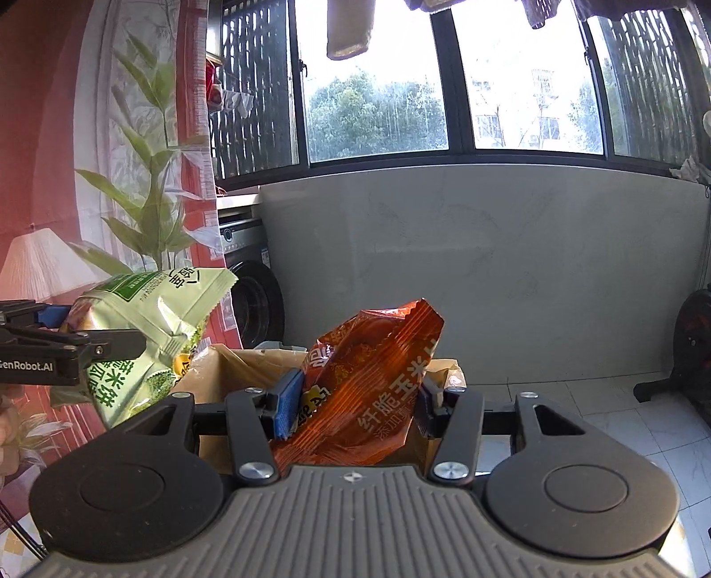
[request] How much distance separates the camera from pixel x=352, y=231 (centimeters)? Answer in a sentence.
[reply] From where the picture was taken, pixel x=352, y=231 is about 137.8 cm away.
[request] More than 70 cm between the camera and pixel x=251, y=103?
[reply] Yes
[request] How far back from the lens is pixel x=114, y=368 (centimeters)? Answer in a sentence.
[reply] Pixel x=114, y=368 appears at a camera distance of 15.5 cm.
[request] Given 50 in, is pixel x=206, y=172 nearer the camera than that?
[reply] Yes
